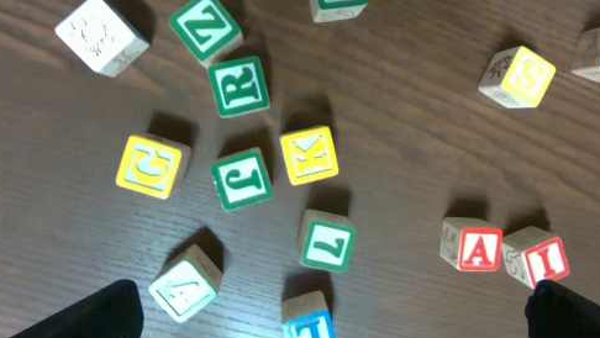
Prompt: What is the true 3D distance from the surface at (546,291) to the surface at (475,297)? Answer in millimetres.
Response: Looks like 230mm.

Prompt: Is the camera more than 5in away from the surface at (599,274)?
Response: Yes.

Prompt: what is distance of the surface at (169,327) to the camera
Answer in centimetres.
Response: Roughly 27.6cm.

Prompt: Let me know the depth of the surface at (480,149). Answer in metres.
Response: It's roughly 0.276m from the lens.

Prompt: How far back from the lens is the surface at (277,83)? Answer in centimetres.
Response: Depth: 26.1cm.

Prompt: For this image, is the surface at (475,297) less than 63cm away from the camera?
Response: Yes.

